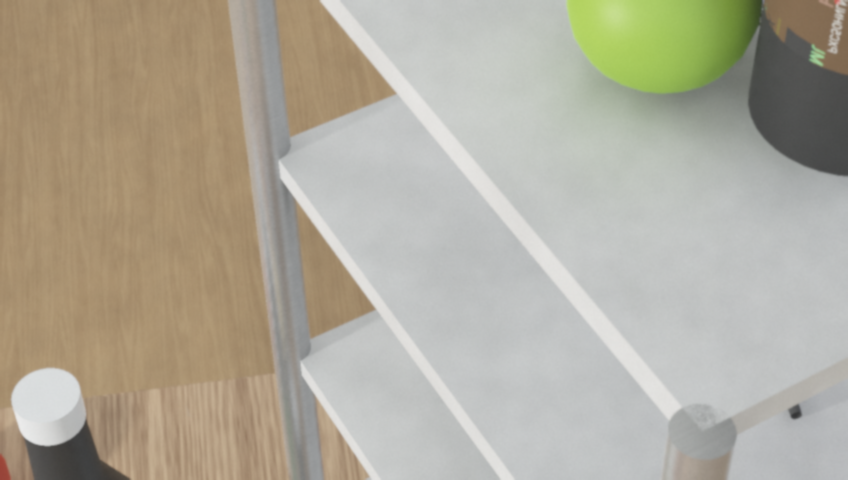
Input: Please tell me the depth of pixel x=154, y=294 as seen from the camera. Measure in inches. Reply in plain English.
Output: The distance from the camera to pixel x=154, y=294 is 86.2 inches.
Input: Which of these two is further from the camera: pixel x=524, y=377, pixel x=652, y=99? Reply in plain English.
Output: Checking pixel x=524, y=377 against pixel x=652, y=99, the farther from the camera turns out to be pixel x=524, y=377.
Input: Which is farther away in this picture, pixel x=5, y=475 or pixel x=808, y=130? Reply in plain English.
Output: Of pixel x=5, y=475 and pixel x=808, y=130, the one sitting further away is pixel x=5, y=475.
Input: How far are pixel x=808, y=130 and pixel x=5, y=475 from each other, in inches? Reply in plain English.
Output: The direct distance between pixel x=808, y=130 and pixel x=5, y=475 works out to 26.9 inches.
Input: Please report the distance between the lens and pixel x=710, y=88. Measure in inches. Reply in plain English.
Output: Pixel x=710, y=88 appears at a camera distance of 21.9 inches.
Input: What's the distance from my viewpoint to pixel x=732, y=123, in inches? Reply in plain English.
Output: The depth of pixel x=732, y=123 is 21.4 inches.
